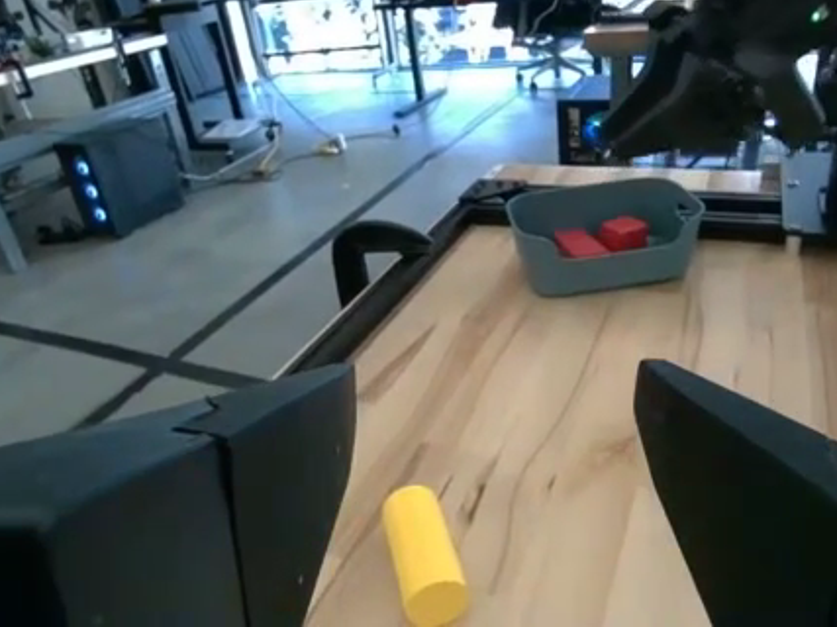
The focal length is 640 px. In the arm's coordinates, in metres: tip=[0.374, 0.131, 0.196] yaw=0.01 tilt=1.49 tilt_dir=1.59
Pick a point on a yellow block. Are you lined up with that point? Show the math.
Yellow block: at (422, 551)
Where the gripper would land if it went straight down: below the picture
Error right in the picture ≈ -0.036 m
Error up in the picture ≈ 0.123 m
Picture right, in the arm's axes = (cos(yaw), sin(yaw)) = (cos(0.01), sin(0.01)) = (1.000, 0.010)
Picture up, in the arm's axes = (-sin(yaw), cos(yaw)) = (-0.010, 1.000)
Move = error right * picture right + error up * picture up = -0.036 * (1.000, 0.010) + 0.123 * (-0.010, 1.000) = (-0.037, 0.123) m
New position = tip + move = (0.374, 0.131) + (-0.037, 0.123) = (0.337, 0.254) m
Distance to move = sqrt((-0.037)^2 + 0.123^2) = 0.128 m
Lined up (within 0.02 m)? 0.128 >= 0.02, so no
